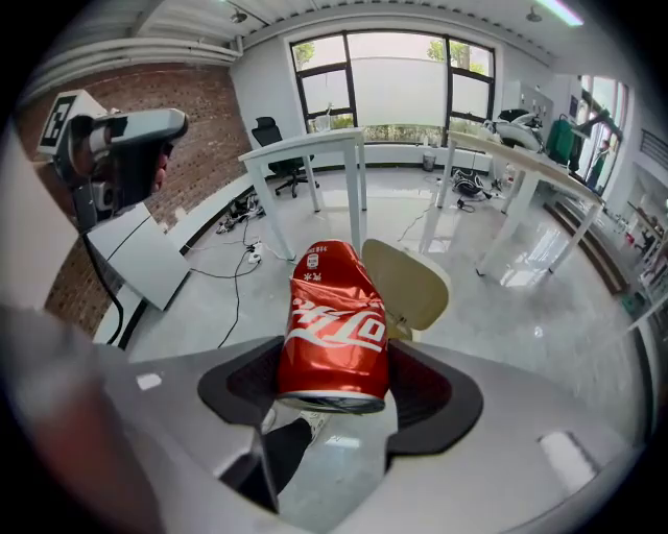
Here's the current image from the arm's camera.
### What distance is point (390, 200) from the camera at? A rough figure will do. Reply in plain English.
The depth is 157 centimeters.

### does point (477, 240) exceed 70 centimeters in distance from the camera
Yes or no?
Yes.

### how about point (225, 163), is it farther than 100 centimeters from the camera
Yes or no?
Yes.

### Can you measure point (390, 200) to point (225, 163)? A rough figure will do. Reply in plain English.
Roughly 255 centimeters in a straight line.

